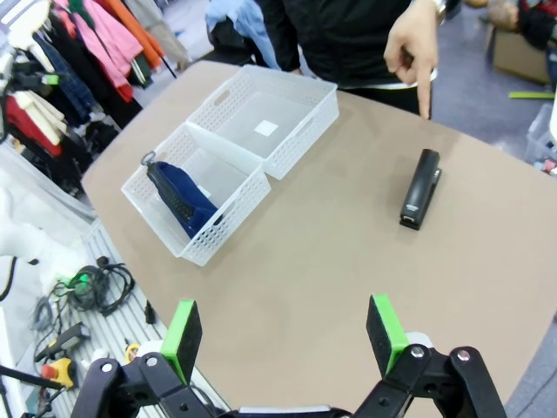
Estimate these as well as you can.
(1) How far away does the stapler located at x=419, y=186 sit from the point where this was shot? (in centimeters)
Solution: 42.6
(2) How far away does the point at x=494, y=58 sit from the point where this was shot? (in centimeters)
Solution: 158.1
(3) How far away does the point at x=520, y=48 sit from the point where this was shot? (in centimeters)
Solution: 133.9
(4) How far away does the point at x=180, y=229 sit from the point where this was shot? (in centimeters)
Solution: 61.8
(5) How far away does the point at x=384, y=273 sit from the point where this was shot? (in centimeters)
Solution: 43.2
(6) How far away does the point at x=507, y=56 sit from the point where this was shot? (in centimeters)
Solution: 147.4
